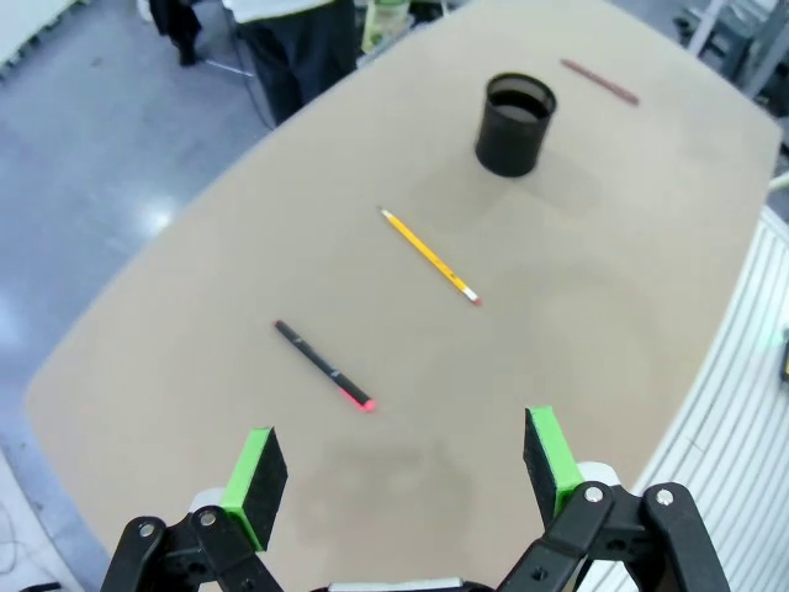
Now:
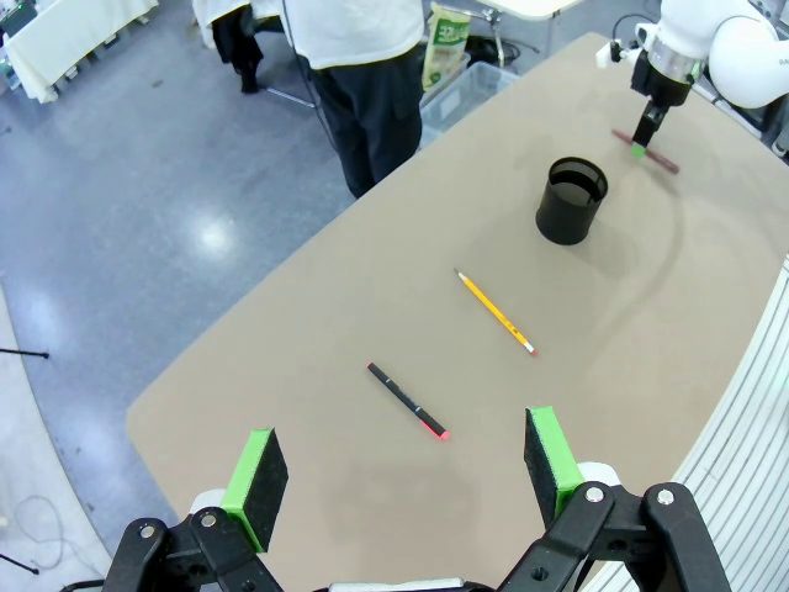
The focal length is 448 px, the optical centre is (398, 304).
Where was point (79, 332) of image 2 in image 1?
[18, 322]
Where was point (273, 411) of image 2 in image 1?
[169, 383]
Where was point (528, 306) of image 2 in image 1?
[467, 247]
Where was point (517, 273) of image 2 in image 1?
[452, 209]
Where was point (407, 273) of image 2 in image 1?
[322, 214]
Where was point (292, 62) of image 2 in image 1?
[232, 33]
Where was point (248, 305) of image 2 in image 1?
[145, 262]
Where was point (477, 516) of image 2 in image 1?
[414, 503]
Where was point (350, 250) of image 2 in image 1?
[258, 193]
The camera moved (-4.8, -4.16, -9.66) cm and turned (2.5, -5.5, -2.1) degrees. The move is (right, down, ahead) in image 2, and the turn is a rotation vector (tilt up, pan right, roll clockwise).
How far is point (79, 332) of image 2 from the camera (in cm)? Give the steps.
In image 1: (18, 322)
Lens distortion: too large to triangulate
Depth by eye: about 171.0 cm
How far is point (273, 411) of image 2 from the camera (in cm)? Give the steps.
In image 1: (169, 383)
Lens distortion: too large to triangulate
Depth by eye: about 56.1 cm
